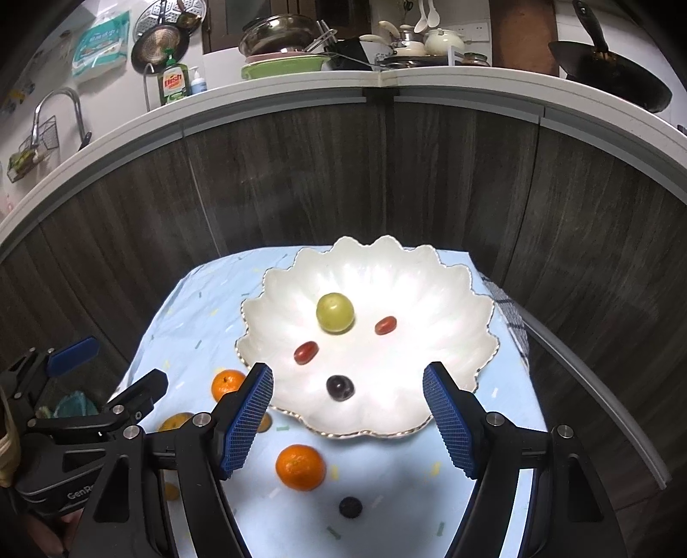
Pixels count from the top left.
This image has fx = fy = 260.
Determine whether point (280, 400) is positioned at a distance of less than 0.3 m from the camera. Yes
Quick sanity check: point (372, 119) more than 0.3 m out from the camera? Yes
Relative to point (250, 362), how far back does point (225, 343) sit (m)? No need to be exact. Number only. 0.09
